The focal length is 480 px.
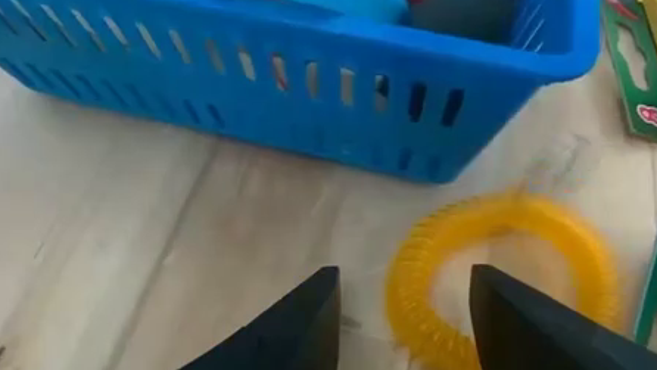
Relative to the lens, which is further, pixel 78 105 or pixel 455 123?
pixel 78 105

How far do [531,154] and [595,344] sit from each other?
0.256 ft

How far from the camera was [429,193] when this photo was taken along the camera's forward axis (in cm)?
12.7

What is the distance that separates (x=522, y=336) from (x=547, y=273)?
4.3 centimetres

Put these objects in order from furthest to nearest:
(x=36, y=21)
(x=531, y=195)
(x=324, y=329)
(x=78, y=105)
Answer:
(x=78, y=105) > (x=531, y=195) > (x=36, y=21) > (x=324, y=329)

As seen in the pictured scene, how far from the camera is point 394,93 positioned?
0.090 meters

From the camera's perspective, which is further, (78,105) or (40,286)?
(78,105)

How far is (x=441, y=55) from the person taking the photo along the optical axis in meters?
0.075

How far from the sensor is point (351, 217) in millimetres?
124

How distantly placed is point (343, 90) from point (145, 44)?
4.1 centimetres

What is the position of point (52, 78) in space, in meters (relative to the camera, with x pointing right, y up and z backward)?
(-0.071, 0.027, -0.129)

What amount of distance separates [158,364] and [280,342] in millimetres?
52

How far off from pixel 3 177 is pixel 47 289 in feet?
0.124

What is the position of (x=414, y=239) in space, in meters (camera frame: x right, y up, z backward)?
(0.022, -0.014, -0.119)

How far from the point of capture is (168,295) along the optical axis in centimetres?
11.5

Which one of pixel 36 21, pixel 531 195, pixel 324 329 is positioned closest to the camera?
pixel 324 329

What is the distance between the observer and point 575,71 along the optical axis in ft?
0.235

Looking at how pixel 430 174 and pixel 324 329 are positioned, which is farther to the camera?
pixel 430 174

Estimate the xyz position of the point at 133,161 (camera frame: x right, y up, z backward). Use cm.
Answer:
(-5.3, 0.6, -13.5)

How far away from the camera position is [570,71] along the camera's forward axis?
0.234 feet

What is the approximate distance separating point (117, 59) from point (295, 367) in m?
0.081

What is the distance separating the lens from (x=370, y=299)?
0.112m

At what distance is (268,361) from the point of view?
6.3 centimetres
